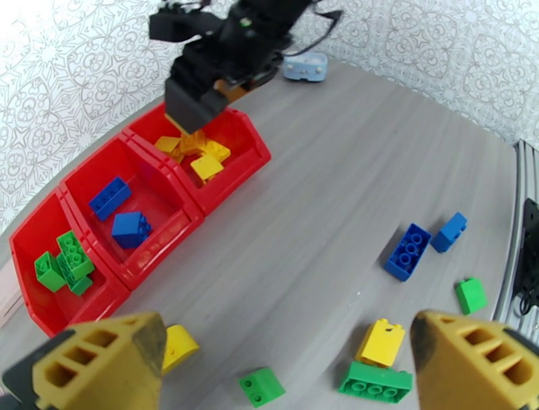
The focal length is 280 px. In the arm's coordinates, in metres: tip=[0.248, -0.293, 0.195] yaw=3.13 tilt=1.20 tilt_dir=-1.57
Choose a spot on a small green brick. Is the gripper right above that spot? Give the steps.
Small green brick: at (261, 385)
Going straight down, the gripper lands at: (284, 374)
Gap right in the image ≈ -0.021 m
Gap up in the image ≈ -0.013 m
Image right, in the arm's axes = (cos(yaw), sin(yaw)) = (cos(3.13), sin(3.13)) = (-1.000, 0.012)
Image up, in the arm's axes = (-sin(yaw), cos(yaw)) = (-0.012, -1.000)
Move = gap right * image right + gap up * image up = -0.021 * (-1.000, 0.012) + (-0.013) * (-0.012, -1.000) = (0.021, 0.013) m
Target = tip + move = (0.248, -0.293) + (0.021, 0.013) = (0.269, -0.280) m
Length of the move = sqrt(0.021^2 + 0.013^2) = 0.025 m
Lined up (within 0.02 m)? 0.025 >= 0.02, so no
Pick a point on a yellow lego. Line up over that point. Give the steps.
Yellow lego: at (378, 349)
Going straight down, the gripper lands at: (284, 374)
Gap right in the image ≈ 0.085 m
Gap up in the image ≈ 0.015 m
Image right, in the arm's axes = (cos(yaw), sin(yaw)) = (cos(3.13), sin(3.13)) = (-1.000, 0.012)
Image up, in the arm's axes = (-sin(yaw), cos(yaw)) = (-0.012, -1.000)
Move = gap right * image right + gap up * image up = 0.085 * (-1.000, 0.012) + 0.015 * (-0.012, -1.000) = (-0.085, -0.014) m
Target = tip + move = (0.248, -0.293) + (-0.085, -0.014) = (0.163, -0.307) m
Length of the move = sqrt((-0.085)^2 + (-0.014)^2) = 0.086 m
Lined up to begin with (within 0.02 m)? 0.086 >= 0.02, so no
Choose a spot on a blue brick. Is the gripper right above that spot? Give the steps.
Blue brick: at (405, 258)
Going straight down, the gripper lands at: (284, 374)
Gap right in the image ≈ 0.134 m
Gap up in the image ≈ 0.115 m
Image right, in the arm's axes = (cos(yaw), sin(yaw)) = (cos(3.13), sin(3.13)) = (-1.000, 0.012)
Image up, in the arm's axes = (-sin(yaw), cos(yaw)) = (-0.012, -1.000)
Move = gap right * image right + gap up * image up = 0.134 * (-1.000, 0.012) + 0.115 * (-0.012, -1.000) = (-0.135, -0.113) m
Target = tip + move = (0.248, -0.293) + (-0.135, -0.113) = (0.113, -0.406) m
Length of the move = sqrt((-0.135)^2 + (-0.113)^2) = 0.176 m
Lined up (within 0.02 m)? 0.176 >= 0.02, so no
